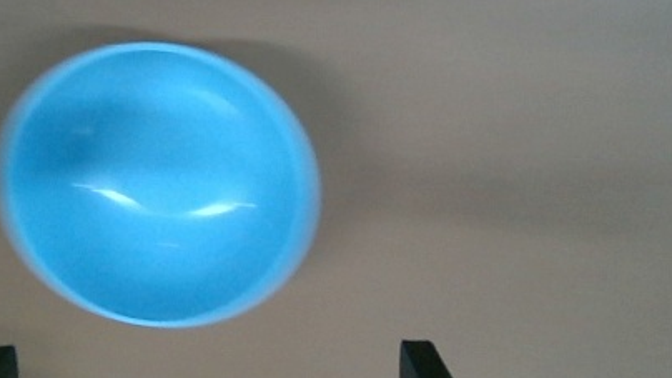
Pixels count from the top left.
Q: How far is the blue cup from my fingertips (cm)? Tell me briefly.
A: Close to 16.9cm.
